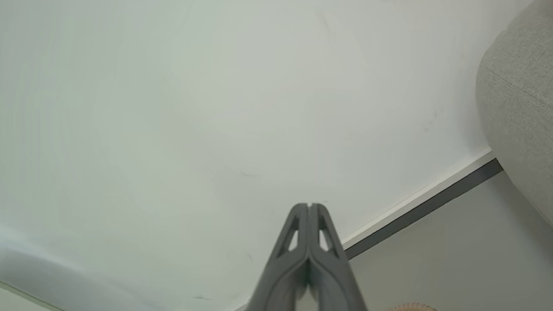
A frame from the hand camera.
Question: how far away is point 469,146 from the camera in this shot
Answer: Roughly 58.0 cm

Question: In terms of distance from the camera, by what margin does point 14,182 exceed point 275,9?
Answer: Roughly 24.0 cm

Question: Can you tell if point 409,0 is more than 92 cm away from the camera? (Y/N)
Answer: N

Question: does point 383,27 sit further than 80 cm away from the lens
(Y/N)
Answer: N

